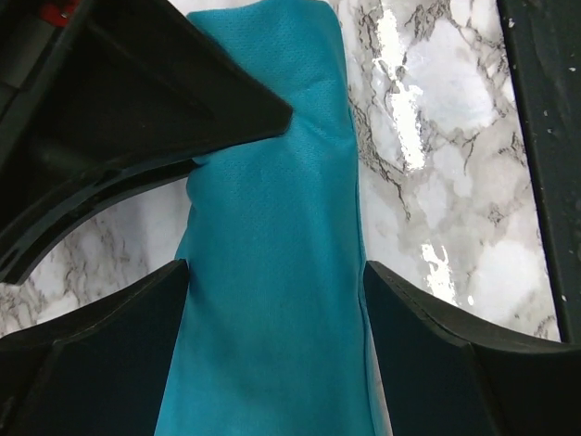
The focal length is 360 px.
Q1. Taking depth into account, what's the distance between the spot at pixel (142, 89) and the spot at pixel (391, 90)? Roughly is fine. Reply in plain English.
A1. Around 12 centimetres.

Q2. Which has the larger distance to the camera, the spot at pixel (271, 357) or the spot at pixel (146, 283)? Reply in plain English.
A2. That's the spot at pixel (271, 357).

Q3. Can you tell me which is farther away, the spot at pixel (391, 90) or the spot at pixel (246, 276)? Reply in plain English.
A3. Looks like the spot at pixel (391, 90).

